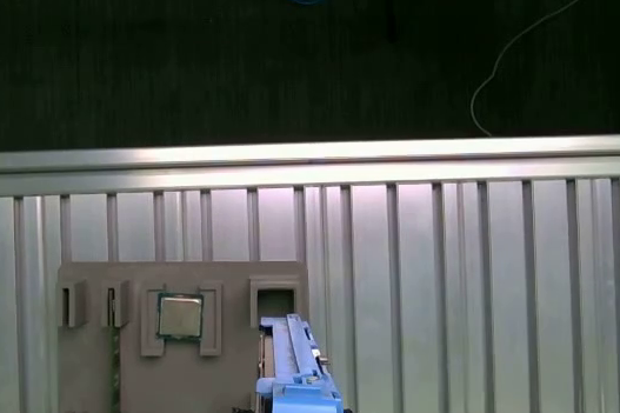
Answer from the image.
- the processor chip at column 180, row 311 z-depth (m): 0.372
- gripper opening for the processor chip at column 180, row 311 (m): 0.034
